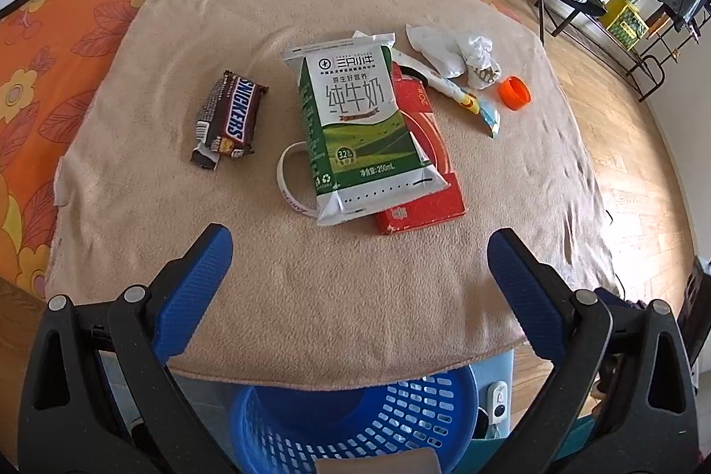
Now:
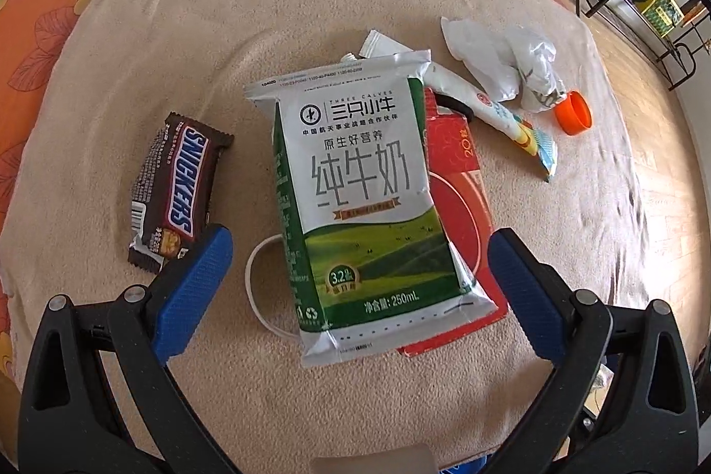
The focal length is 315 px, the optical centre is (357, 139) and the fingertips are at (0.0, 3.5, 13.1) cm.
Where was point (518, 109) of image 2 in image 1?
[466, 87]
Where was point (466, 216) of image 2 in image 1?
[425, 140]
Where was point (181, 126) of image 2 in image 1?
[236, 76]
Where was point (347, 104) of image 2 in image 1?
[346, 59]
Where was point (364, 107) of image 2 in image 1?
[355, 60]
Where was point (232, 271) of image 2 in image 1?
[268, 168]
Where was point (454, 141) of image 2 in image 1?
[414, 94]
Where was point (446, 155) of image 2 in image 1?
[408, 101]
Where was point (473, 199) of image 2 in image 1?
[429, 130]
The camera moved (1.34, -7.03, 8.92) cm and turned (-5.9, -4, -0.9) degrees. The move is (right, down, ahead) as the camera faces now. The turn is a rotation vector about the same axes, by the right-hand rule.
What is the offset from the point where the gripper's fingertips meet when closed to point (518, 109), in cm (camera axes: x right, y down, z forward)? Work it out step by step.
In image 1: (466, 87)
Lens distortion: large, but it mostly cancels out here
Corrected for the turn = (466, 87) rotated by (5.9, 4, 0.9) degrees = (495, 53)
Disparity in y = 53 - 109 = -56 px
Pixels from centre = 53 - 139 = -86 px
Depth = (focal length * move down - pixels from centre * move ahead) / disparity = (315 * (-7.03) - (-86) * 8.92) / (-56) = (-2214.45 - (-767.12)) / (-56) = -1447.33 / (-56) = 25.8 cm
Right of the camera ~ 14.7 cm
Down from the camera ~ -2.7 cm
Offset = (right, down, depth) - fingertips = (14.7, -2.7, 25.8) - (0.0, 3.5, 13.1) = (14.7, -6.2, 12.7) cm
Between the fingers? no
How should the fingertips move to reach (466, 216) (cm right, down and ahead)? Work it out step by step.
In image 1: (425, 140)
Lens distortion: small
Corrected for the turn = (425, 140) rotated by (5.9, 4, 0.9) degrees = (449, 108)
Disparity in y = 108 - 216 = -108 px
Pixels from centre = 108 - 139 = -31 px
Depth = (focal length * move down - pixels from centre * move ahead) / disparity = (315 * (-7.03) - (-31) * 8.92) / (-108) = (-2214.45 - (-276.52)) / (-108) = -1937.93 / (-108) = 17.9 cm
Right of the camera ~ 6.6 cm
Down from the camera ~ 4.7 cm
Offset = (right, down, depth) - fingertips = (6.6, 4.7, 17.9) - (0.0, 3.5, 13.1) = (6.6, 1.2, 4.8) cm
Between the fingers? no
